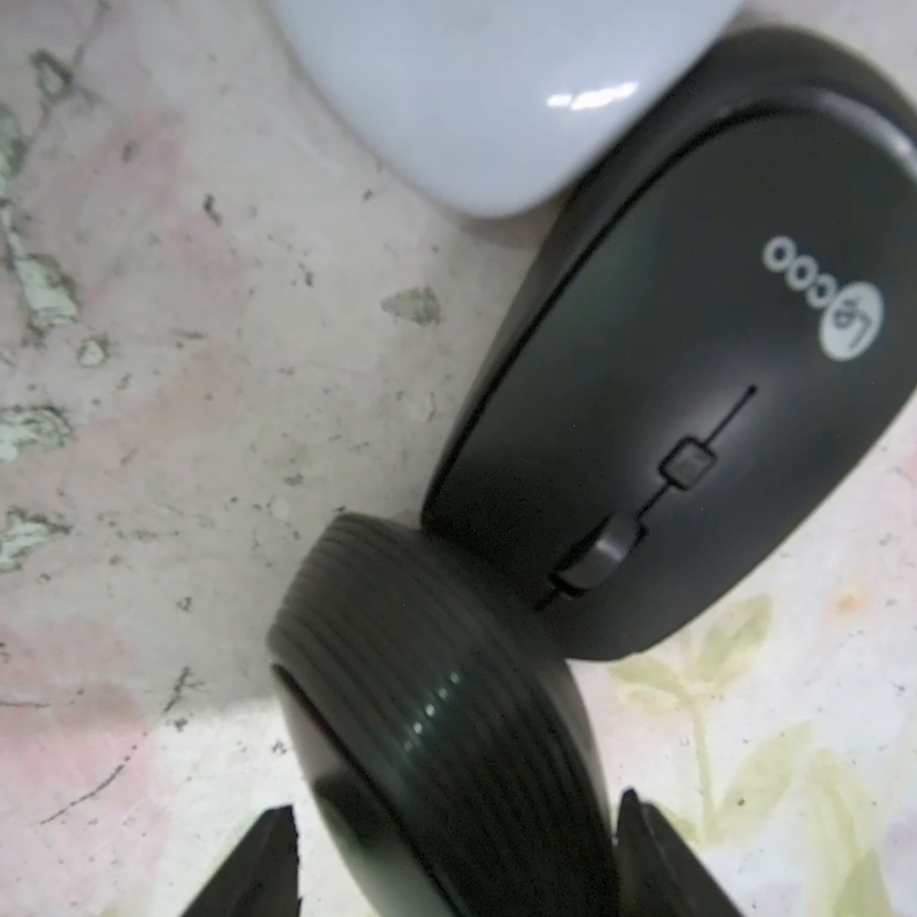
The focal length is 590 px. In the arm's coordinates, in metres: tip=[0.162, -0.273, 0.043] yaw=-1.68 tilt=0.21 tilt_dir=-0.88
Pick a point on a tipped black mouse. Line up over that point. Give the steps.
Tipped black mouse: pixel (449, 780)
Where the gripper would land: (435, 707)
Offset right in the image ≈ -0.003 m
Offset up in the image ≈ 0.026 m, ignoring height (the point only appears below the landing spot because of the viewpoint)
Image right, in the arm's axes = (cos(yaw), sin(yaw)) = (cos(-1.68), sin(-1.68)) = (-0.109, -0.994)
Image up, in the arm's axes = (-sin(yaw), cos(yaw)) = (0.994, -0.109)
Move = offset right × image right + offset up × image up = -0.003 × (-0.109, -0.994) + 0.026 × (0.994, -0.109) = (0.026, 0.000) m
Goal = tip + move = (0.162, -0.273) + (0.026, 0.000) = (0.188, -0.273) m
Distance to move = √(0.026² + 0.000²) = 0.026 m
Lined up already (within 0.02 m)? 0.026 ≥ 0.02, so no
